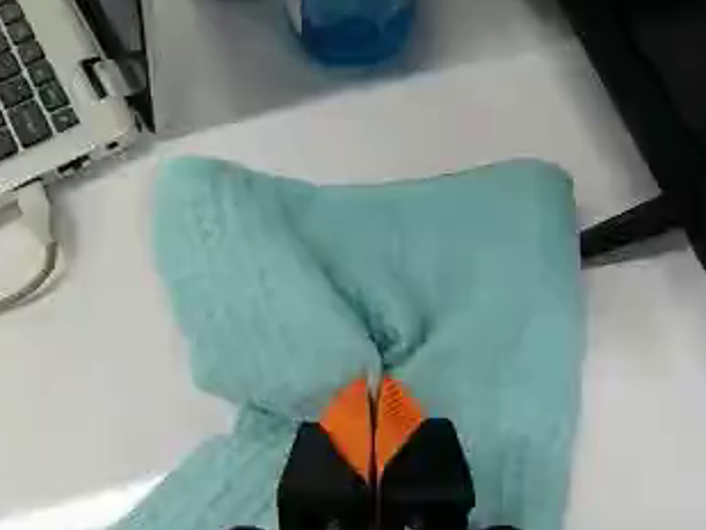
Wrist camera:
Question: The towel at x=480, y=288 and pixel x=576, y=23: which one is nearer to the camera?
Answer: The towel at x=480, y=288.

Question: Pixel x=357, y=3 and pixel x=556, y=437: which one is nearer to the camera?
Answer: Pixel x=556, y=437.

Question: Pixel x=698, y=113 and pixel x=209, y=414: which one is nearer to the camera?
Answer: Pixel x=698, y=113.

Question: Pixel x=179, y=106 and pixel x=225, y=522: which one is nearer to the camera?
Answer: Pixel x=225, y=522.

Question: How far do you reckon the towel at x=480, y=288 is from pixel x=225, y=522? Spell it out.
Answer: Thirteen centimetres.

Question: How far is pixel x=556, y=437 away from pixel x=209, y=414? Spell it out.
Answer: Fourteen centimetres.

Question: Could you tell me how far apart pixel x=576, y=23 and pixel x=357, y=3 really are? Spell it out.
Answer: Ten centimetres.

